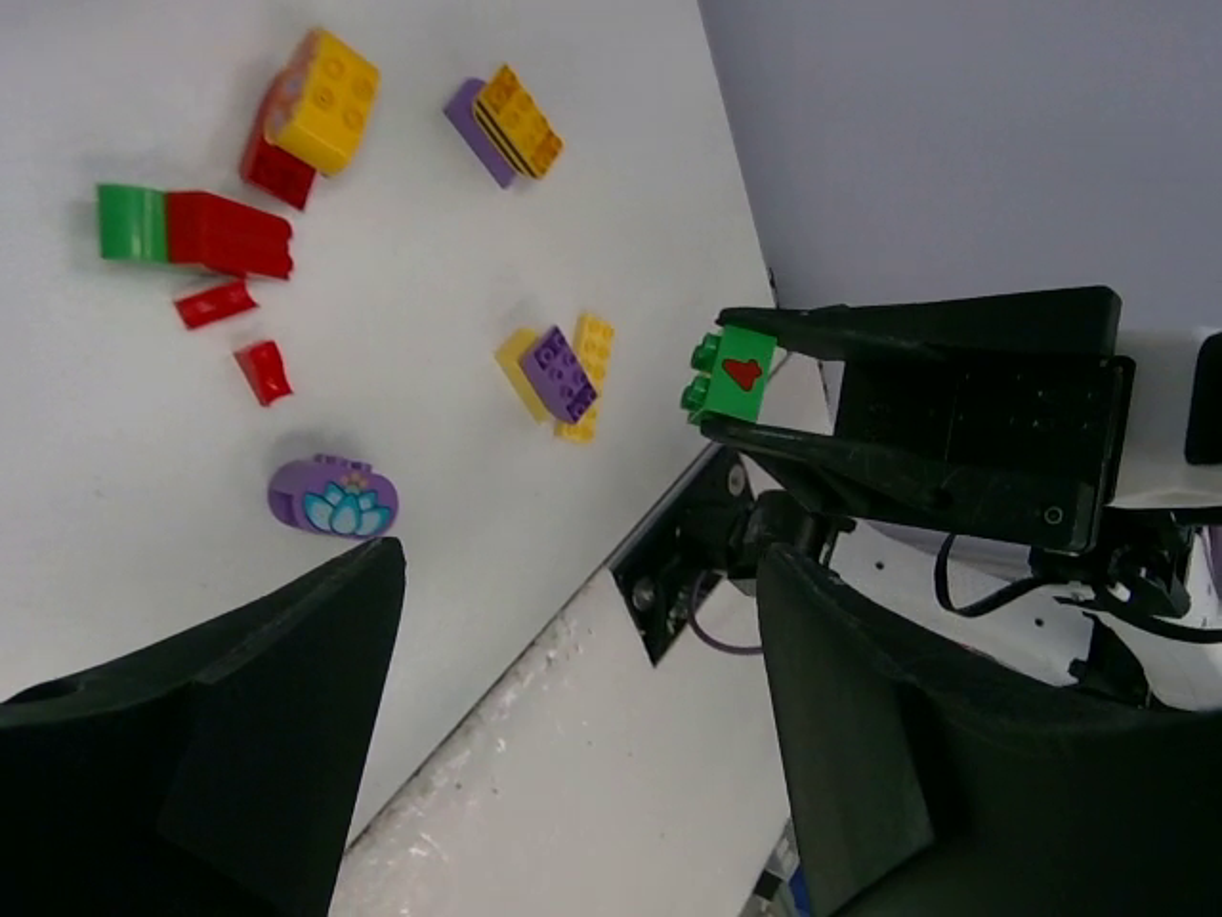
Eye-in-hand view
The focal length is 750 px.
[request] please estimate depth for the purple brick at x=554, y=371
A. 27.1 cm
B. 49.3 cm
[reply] B. 49.3 cm
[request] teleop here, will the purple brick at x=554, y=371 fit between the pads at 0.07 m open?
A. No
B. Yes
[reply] B. Yes
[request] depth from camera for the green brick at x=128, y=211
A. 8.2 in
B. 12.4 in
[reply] B. 12.4 in
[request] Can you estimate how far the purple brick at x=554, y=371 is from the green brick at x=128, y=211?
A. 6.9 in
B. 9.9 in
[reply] B. 9.9 in
